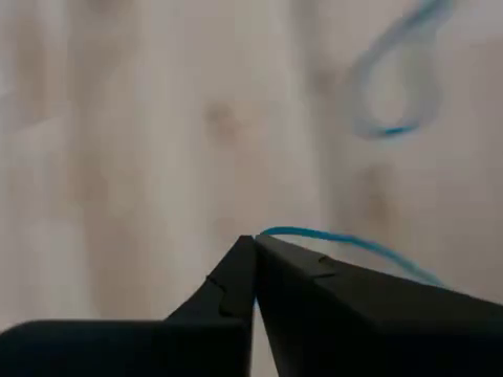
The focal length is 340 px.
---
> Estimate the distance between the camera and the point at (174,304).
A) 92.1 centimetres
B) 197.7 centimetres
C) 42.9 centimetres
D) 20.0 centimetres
D
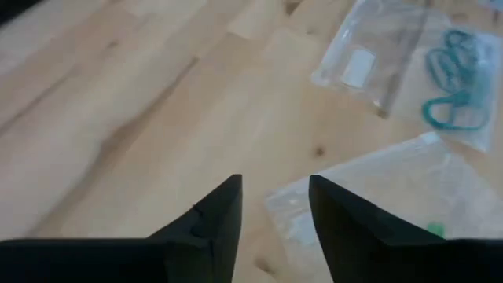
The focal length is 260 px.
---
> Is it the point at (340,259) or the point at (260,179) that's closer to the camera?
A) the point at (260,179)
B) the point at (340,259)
B
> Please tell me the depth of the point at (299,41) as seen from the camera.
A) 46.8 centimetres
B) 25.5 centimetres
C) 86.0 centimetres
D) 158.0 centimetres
B
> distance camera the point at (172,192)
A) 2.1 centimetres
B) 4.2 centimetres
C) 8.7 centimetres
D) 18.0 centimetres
D
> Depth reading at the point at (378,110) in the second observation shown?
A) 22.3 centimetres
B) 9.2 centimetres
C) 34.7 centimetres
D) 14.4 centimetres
A
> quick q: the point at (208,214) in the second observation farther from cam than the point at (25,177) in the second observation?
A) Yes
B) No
B
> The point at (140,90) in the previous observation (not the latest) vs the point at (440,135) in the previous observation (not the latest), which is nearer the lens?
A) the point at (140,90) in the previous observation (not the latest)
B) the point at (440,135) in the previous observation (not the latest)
B
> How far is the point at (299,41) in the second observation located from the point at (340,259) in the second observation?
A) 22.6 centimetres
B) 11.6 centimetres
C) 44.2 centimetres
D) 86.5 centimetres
A
